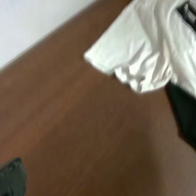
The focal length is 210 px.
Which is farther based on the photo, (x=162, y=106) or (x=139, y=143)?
(x=162, y=106)

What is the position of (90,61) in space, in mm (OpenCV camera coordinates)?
(-14, -73, 427)

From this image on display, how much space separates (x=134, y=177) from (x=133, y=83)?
6.61 inches

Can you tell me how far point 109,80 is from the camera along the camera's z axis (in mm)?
410

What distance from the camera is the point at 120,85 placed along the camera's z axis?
40.5 cm

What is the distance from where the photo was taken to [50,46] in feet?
1.455

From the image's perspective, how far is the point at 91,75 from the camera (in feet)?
1.358

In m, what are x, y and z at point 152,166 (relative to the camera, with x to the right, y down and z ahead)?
(0.090, 0.111, 0.339)

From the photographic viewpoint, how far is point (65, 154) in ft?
1.142

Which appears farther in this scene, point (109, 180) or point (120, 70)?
point (120, 70)

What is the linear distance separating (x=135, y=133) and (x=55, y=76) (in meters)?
0.181

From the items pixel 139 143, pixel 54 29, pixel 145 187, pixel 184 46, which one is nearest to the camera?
pixel 145 187

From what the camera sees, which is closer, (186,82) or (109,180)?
(109,180)

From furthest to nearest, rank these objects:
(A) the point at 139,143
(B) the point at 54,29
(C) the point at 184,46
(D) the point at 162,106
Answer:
(B) the point at 54,29, (C) the point at 184,46, (D) the point at 162,106, (A) the point at 139,143

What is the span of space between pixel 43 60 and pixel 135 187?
0.285 metres

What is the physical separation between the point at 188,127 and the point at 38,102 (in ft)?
0.878

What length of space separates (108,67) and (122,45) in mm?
65

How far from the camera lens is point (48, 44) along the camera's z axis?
446 mm

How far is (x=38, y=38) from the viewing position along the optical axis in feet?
1.442

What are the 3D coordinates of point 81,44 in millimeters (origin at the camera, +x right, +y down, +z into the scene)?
(-32, -112, 448)

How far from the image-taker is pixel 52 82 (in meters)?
0.406

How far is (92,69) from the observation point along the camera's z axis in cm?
42.1

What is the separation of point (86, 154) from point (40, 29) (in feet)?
0.835
